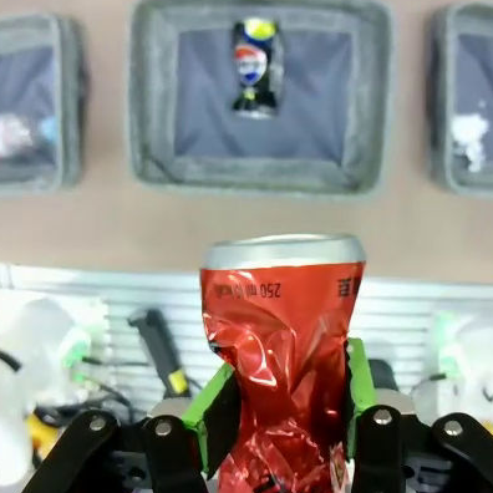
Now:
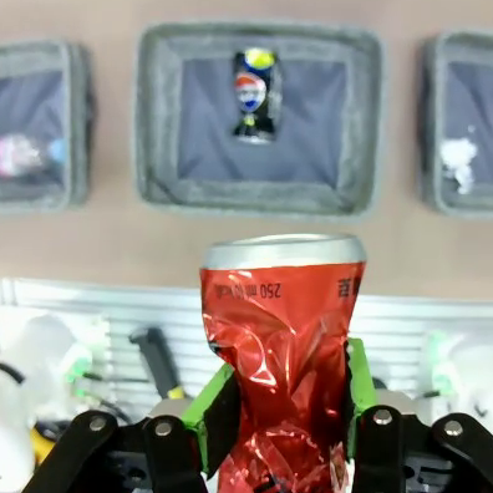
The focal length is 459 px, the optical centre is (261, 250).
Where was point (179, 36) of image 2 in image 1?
[175, 7]
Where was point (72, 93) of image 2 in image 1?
[64, 70]
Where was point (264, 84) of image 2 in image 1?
[265, 55]
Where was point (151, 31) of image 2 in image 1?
[145, 2]
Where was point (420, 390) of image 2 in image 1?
[426, 372]
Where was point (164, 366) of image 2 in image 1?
[165, 349]
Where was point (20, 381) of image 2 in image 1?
[16, 369]
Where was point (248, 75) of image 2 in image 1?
[248, 46]
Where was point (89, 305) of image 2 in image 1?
[86, 287]
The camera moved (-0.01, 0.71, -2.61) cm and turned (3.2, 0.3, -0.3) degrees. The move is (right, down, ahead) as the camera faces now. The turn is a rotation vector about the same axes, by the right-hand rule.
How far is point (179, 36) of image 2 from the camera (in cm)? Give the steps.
In image 1: (175, 7)
Lens distortion: too large to triangulate
Estimated depth ~ 53.1 cm
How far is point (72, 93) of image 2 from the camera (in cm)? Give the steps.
In image 1: (64, 70)
Lens distortion: too large to triangulate
Estimated depth ~ 50.2 cm
